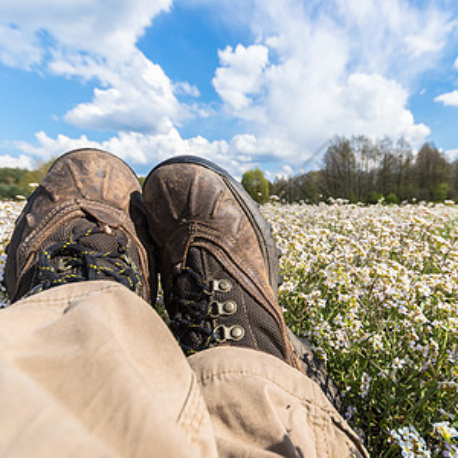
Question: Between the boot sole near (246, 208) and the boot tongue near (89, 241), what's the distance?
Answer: 13.1 cm.

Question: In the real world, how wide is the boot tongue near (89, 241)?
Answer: 6.0 cm.

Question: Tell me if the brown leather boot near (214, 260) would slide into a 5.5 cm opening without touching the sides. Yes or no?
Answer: No.

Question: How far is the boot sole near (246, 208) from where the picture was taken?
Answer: 31.9 cm.

